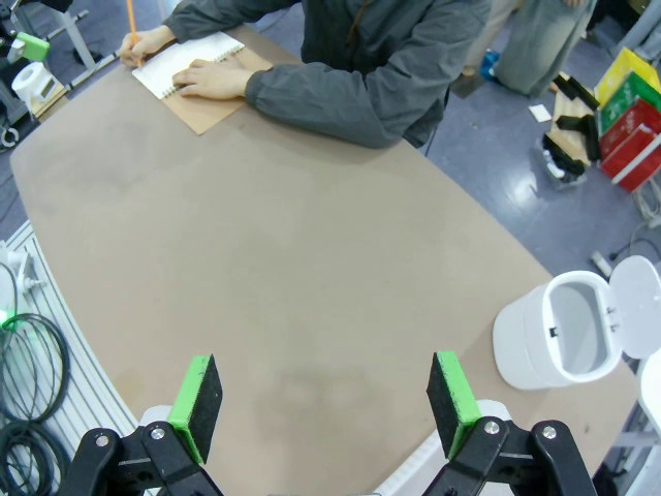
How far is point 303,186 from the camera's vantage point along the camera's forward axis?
56.5 centimetres

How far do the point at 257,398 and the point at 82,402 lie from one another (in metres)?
0.398

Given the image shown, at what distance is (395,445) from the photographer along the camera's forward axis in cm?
43.7

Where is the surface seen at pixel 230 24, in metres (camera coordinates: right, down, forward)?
(-0.219, -0.505, 0.687)

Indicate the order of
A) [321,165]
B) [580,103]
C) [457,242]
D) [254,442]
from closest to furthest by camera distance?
[254,442], [457,242], [321,165], [580,103]

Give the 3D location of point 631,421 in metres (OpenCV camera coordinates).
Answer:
(1.458, 0.799, 1.268)

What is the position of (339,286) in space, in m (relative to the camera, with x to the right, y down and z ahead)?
(0.011, 0.041, 0.512)

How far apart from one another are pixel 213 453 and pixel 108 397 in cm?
29.0

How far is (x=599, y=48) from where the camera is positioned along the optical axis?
233.9 cm

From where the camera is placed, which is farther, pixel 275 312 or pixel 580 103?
pixel 580 103

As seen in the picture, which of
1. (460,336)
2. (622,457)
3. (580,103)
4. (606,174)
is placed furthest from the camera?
(580,103)

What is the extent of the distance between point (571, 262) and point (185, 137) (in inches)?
67.16

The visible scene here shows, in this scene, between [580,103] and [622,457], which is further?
[580,103]

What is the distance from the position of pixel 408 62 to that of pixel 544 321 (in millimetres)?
402

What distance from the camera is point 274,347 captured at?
18.81 inches

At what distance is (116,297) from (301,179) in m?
0.334

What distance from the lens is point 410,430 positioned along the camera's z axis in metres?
0.445

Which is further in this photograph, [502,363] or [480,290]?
[480,290]

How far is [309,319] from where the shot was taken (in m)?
0.494

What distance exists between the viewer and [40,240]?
51.2 centimetres

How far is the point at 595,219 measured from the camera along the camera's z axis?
5.377 feet

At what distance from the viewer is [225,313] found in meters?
0.491

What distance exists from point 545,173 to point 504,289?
154.8 cm
